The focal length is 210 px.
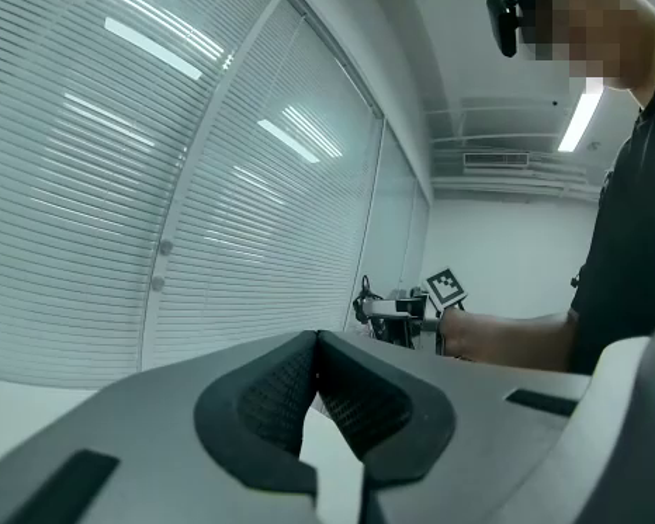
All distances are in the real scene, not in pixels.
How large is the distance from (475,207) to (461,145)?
1190 mm

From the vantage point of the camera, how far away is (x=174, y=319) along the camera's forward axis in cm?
57.2

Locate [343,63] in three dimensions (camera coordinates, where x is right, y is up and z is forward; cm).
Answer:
(11.9, 124.9, 100.2)

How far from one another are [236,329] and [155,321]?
31.4cm

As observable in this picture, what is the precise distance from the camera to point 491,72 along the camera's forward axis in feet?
5.225

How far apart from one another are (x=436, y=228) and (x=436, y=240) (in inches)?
9.70

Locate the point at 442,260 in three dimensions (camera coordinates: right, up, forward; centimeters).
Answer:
(210.8, -1.4, 368.5)

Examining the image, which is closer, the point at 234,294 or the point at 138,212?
the point at 138,212

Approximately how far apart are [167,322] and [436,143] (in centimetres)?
432.3

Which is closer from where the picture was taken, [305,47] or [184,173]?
[184,173]

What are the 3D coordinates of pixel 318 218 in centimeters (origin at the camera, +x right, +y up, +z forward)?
(-4.7, 22.5, 107.6)

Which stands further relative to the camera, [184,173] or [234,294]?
[234,294]

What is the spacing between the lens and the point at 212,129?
534 mm

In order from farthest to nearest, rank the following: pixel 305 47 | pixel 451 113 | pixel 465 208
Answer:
pixel 465 208 > pixel 451 113 > pixel 305 47

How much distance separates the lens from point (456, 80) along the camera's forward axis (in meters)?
1.910

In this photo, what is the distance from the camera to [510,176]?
279.8cm

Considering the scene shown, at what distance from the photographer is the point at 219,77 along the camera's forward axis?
48.3cm

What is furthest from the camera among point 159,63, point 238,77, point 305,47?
point 305,47

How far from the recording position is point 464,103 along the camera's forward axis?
222.6 centimetres

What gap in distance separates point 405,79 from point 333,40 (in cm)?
155.0

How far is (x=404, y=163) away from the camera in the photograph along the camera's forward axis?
7.009ft

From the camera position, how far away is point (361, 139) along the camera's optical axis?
131.8cm

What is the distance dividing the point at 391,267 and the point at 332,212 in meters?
1.297
